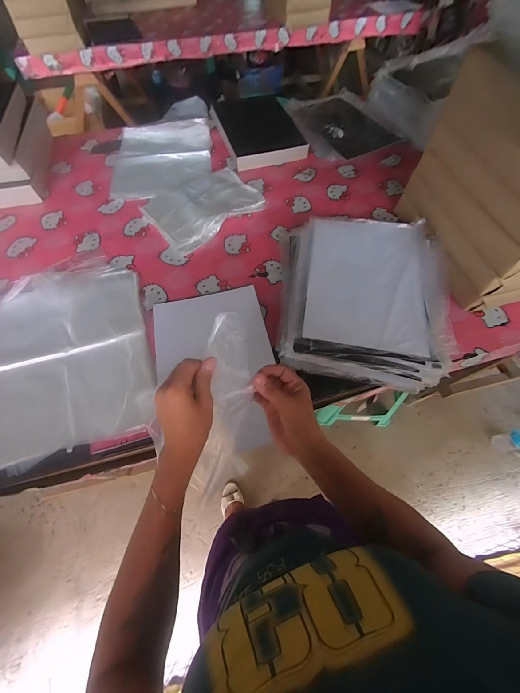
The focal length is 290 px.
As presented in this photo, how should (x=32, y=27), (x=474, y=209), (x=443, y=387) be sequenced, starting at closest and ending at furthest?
(x=474, y=209) < (x=443, y=387) < (x=32, y=27)

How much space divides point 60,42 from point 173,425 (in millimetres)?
2390

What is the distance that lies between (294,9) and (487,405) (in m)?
2.512

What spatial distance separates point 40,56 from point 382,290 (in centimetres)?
232.6

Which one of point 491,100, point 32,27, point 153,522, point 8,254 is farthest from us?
point 32,27

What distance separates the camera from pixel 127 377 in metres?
0.631

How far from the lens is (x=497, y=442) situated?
1.522 meters

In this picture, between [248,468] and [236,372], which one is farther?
[248,468]

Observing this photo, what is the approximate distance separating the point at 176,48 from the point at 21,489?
92.90 inches

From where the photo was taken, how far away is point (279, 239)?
2.747 ft

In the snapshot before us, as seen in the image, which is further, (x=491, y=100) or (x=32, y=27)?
(x=32, y=27)

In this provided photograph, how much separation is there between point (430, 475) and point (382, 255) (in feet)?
4.076

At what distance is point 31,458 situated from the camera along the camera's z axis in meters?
0.551

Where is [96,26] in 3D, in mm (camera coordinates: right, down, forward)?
(-1018, -1990, 1793)

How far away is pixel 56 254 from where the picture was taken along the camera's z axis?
826mm

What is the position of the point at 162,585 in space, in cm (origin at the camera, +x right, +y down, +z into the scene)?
(-11.0, 26.9, 32.4)

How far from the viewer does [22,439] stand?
0.566 metres

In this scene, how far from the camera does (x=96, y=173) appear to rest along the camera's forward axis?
1.025 meters

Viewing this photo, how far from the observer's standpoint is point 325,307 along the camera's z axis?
0.634 metres

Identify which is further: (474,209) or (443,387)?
(443,387)

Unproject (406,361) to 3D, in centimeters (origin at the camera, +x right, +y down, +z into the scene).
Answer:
(29.8, 3.1, 58.8)

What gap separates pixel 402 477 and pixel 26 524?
175.5 cm

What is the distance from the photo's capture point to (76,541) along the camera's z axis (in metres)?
1.242
